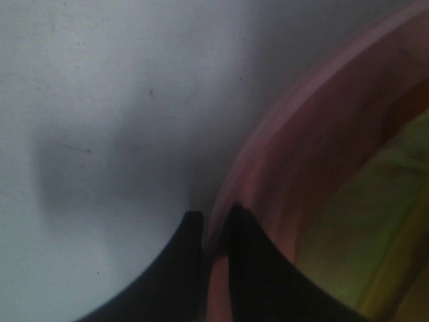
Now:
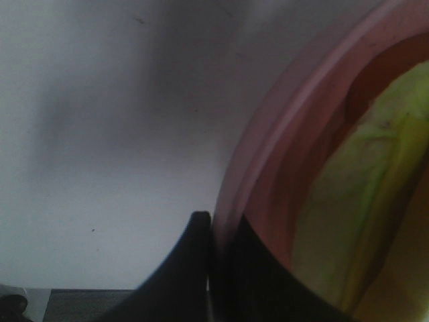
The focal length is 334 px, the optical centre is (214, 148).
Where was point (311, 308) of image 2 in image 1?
on the gripper
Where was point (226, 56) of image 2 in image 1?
[102, 208]
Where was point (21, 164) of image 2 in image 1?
out of view
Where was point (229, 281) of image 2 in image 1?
on the gripper
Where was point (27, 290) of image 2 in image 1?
out of view
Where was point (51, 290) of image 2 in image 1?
out of view
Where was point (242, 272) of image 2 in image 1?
on the gripper
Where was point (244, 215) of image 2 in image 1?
on the gripper
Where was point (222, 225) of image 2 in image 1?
on the gripper
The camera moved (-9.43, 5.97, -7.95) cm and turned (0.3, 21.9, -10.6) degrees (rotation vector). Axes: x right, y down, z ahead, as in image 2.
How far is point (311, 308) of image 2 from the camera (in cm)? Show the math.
Same point in image 1: it moves with the camera, so can't triangulate
Depth by eye ≈ 6.3 cm
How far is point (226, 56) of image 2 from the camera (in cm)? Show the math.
Same point in image 1: (102, 208)
Lens distortion: small
Without the rotation = (102, 208) rotated by (-0.3, -21.9, 10.6) degrees = (-83, 184)
Shift in x = -83 − 226 = -309 px
Pixels from centre = -83 − 214 = -297 px
Depth = (focal length × move right − pixels from centre × move ahead) / shift = (334 × (-9.43) − (-297) × (-7.95)) / (-309) = (-3149.62 − 2361.15) / (-309) = -5510.77 / (-309) = 17.8 cm
